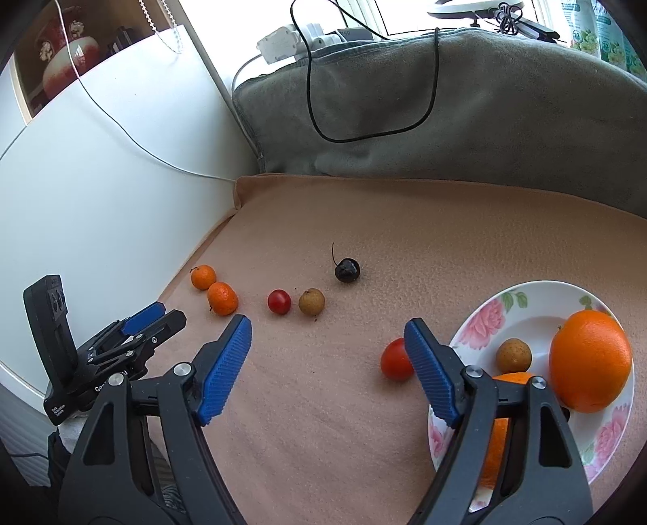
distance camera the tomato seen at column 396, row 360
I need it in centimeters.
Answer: 16.1 cm, roughly.
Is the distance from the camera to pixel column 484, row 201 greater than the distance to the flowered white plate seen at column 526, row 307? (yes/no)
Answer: Yes
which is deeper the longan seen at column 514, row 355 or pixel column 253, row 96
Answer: pixel column 253, row 96
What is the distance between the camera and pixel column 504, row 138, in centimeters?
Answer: Approximately 18.4 cm.
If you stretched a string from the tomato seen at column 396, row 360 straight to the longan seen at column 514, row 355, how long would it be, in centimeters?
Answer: My estimate is 8.6 cm.
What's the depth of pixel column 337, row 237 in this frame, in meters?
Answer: It's roughly 0.302 m from the lens.
